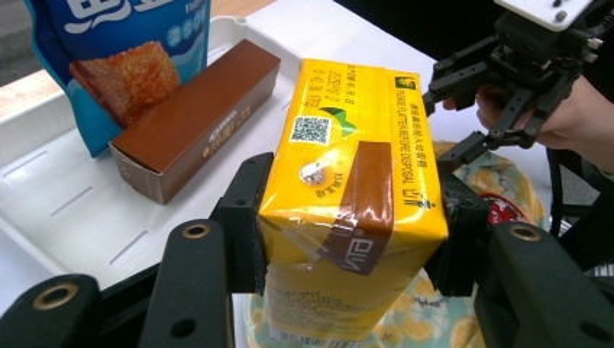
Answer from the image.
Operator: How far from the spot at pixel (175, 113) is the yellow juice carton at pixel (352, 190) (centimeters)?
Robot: 23.0 centimeters
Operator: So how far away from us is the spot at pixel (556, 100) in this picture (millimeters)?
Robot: 231 millimeters
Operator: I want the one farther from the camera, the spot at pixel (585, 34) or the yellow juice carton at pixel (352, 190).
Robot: the spot at pixel (585, 34)
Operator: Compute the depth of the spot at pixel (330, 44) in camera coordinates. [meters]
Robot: 0.484 meters
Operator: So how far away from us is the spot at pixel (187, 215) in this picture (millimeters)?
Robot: 276 millimeters
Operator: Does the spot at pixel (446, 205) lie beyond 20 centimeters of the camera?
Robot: no
